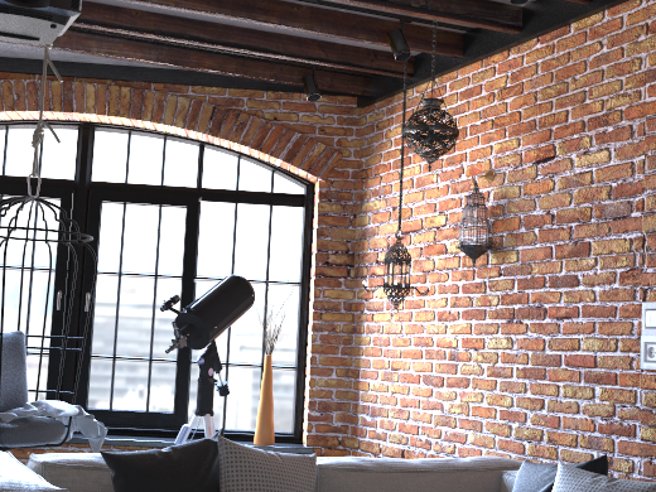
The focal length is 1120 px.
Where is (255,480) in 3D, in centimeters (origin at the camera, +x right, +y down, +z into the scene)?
(-25, 82, 392)

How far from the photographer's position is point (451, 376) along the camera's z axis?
18.5 feet

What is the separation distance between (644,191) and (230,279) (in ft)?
7.77

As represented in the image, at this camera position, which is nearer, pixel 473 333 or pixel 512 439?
pixel 512 439

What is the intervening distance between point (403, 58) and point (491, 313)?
4.29 feet

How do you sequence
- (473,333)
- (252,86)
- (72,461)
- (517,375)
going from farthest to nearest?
(252,86)
(473,333)
(517,375)
(72,461)

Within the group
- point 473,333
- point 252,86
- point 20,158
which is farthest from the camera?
point 20,158

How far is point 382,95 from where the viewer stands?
6493mm

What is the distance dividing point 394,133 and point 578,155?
1745mm

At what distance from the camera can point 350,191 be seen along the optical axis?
6.80 meters

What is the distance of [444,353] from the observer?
18.8ft

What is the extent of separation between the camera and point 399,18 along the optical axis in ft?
17.9

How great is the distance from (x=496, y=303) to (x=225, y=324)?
1415 millimetres

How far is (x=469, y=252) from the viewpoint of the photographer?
5368mm

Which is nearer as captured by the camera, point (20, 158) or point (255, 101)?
point (255, 101)

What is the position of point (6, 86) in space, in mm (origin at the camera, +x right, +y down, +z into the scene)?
(-1905, -947, 6554)

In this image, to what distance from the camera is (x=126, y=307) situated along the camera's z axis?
43.9m

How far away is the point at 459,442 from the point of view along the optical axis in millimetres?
5526

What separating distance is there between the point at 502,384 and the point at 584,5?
1.74 meters

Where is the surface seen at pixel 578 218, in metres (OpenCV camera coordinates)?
(1.07, -0.12, 4.81)

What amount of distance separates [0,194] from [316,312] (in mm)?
2063

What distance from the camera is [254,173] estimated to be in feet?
147
